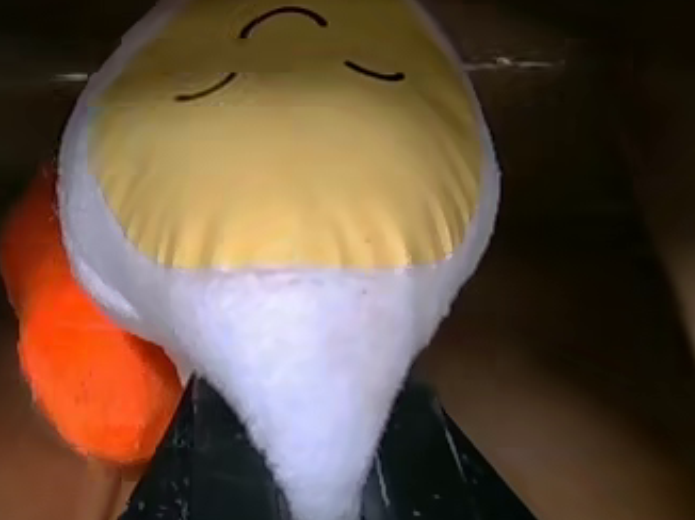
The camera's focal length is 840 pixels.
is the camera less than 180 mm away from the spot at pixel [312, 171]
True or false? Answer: true
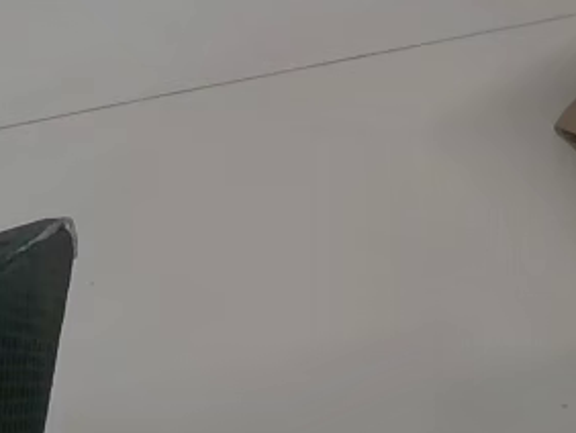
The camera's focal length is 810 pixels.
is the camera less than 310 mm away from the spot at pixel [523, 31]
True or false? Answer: true
